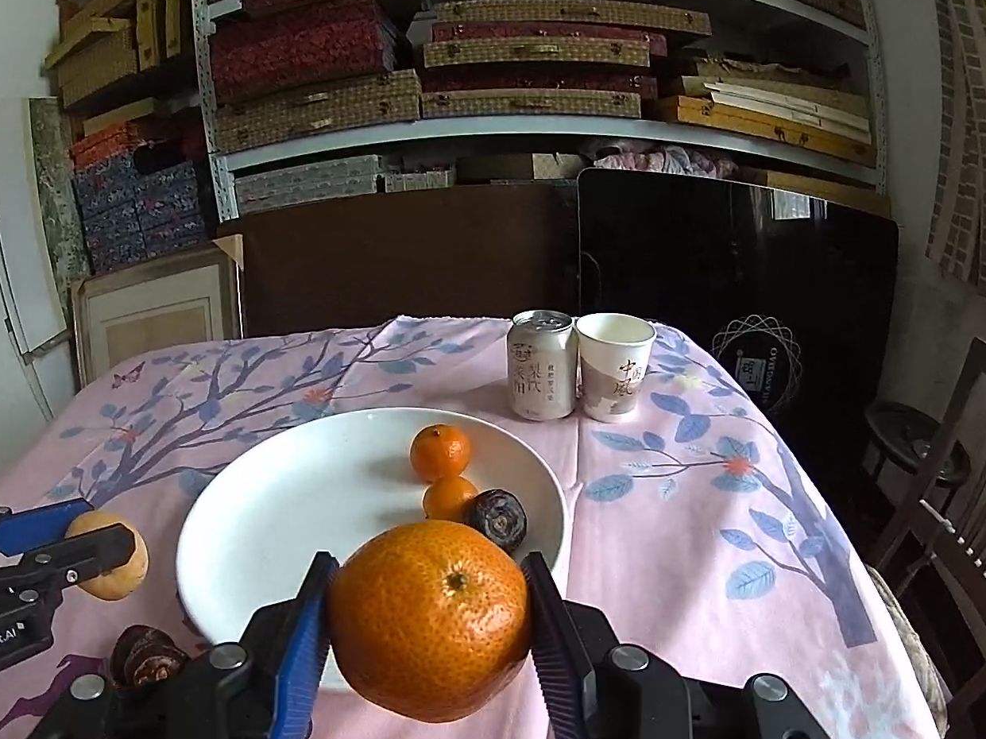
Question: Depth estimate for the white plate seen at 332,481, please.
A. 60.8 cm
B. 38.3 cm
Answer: B

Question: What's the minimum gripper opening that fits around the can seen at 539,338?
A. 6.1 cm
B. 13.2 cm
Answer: A

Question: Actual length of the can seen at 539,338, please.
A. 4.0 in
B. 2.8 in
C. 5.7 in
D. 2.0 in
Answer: A

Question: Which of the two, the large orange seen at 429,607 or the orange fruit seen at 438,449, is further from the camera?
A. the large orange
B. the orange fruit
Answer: B

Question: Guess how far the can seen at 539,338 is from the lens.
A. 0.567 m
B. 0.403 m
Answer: B

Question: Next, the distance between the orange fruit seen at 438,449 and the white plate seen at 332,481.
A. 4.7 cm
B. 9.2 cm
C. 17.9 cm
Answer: B

